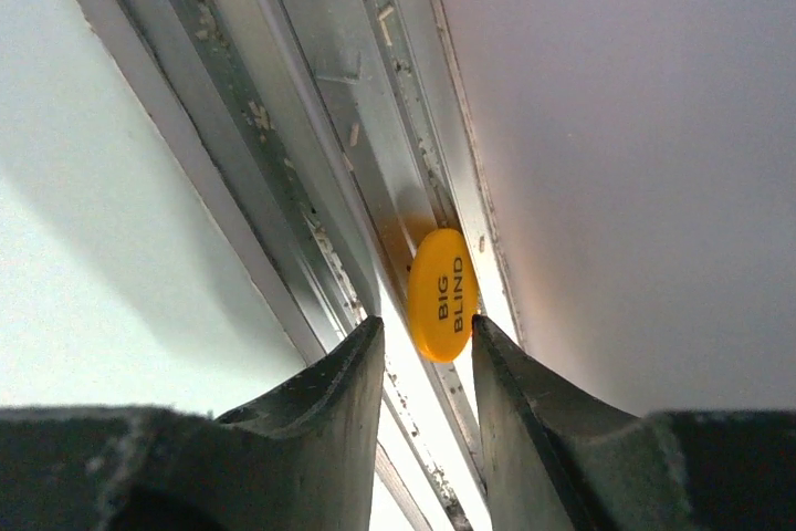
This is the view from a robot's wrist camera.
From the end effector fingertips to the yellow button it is 22 mm.
